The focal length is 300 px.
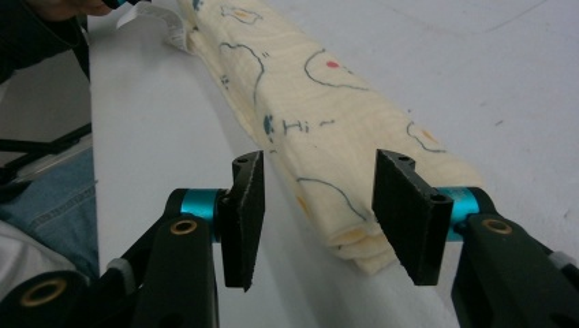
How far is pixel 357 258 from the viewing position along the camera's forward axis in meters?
0.12

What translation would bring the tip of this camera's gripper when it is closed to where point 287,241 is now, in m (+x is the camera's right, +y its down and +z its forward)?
(-0.010, 0.031, 0.033)

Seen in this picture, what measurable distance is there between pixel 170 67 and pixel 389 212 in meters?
0.26

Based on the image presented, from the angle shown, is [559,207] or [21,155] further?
[21,155]

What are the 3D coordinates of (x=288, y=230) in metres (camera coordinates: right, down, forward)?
(0.000, 0.033, 0.148)

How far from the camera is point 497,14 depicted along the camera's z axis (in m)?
0.20

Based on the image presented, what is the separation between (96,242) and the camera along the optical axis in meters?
0.32

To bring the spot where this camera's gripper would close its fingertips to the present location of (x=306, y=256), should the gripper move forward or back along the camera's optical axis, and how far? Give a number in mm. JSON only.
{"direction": "forward", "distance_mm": 26}

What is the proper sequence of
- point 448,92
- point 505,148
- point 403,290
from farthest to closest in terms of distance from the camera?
point 448,92 → point 505,148 → point 403,290

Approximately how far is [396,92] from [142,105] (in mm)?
204

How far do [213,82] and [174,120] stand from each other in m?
0.04

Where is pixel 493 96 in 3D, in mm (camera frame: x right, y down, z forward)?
(113, -37, 162)

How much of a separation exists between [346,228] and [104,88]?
0.968ft

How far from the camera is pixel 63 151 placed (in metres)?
1.32

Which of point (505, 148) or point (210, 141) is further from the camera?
point (210, 141)

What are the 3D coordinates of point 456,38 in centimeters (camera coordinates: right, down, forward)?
(11.2, -8.3, 19.6)

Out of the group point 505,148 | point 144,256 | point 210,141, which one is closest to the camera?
point 144,256

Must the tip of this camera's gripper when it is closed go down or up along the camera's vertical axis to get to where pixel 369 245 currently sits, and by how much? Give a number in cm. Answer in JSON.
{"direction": "down", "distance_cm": 2.4}

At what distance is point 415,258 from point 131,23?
1.403 feet

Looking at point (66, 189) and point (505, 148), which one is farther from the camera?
point (66, 189)

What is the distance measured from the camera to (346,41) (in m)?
0.23

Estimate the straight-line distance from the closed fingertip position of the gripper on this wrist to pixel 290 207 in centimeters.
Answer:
4.7

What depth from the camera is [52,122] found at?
1.51m

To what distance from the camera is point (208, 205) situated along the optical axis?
0.08 meters

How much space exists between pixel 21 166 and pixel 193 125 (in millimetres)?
1368

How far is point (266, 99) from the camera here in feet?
0.56

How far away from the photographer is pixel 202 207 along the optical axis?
2.98 inches
